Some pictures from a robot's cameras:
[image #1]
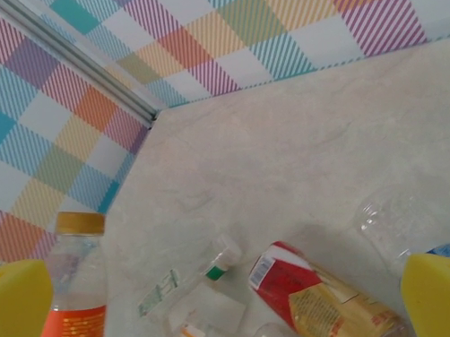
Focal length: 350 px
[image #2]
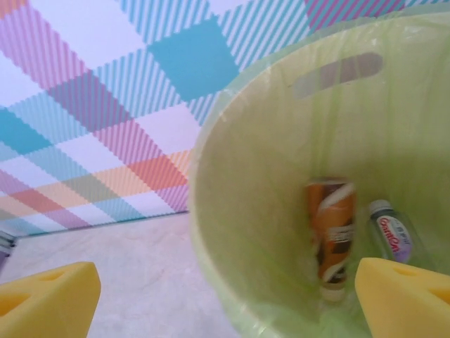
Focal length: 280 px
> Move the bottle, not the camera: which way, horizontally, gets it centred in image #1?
Right
